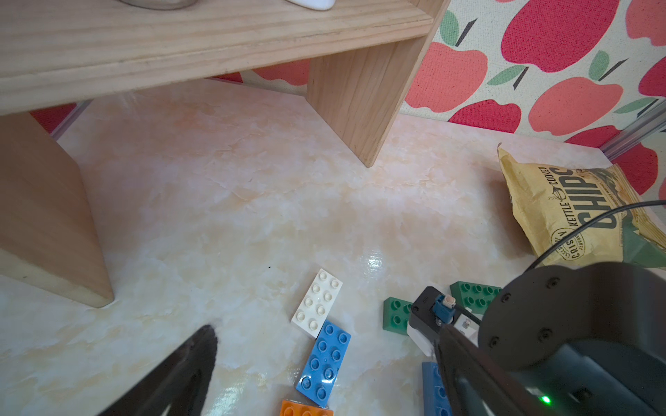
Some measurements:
- which farther pixel (140, 204) or pixel (87, 51): Pixel (140, 204)
- farther from lens, pixel (62, 344) or pixel (93, 222): Pixel (93, 222)
- closer one (pixel (562, 100), pixel (172, 306)): Pixel (172, 306)
- pixel (547, 144) range from camera: 22.7 inches
